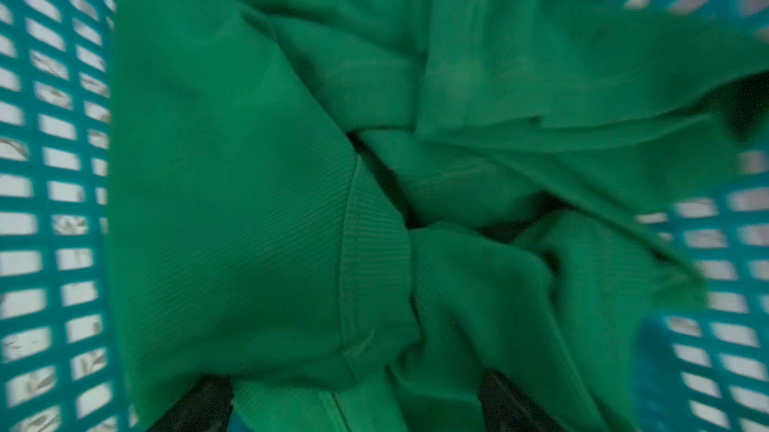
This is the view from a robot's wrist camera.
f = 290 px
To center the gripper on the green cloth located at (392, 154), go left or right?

Right, judging by the image.

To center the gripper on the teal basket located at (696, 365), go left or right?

Right, judging by the image.

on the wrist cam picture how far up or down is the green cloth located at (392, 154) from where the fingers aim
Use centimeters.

Just 6.2 centimeters up.

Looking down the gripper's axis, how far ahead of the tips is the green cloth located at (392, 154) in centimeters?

Approximately 4.3 centimeters.

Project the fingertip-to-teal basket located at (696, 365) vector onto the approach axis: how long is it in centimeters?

Around 1.6 centimeters forward.

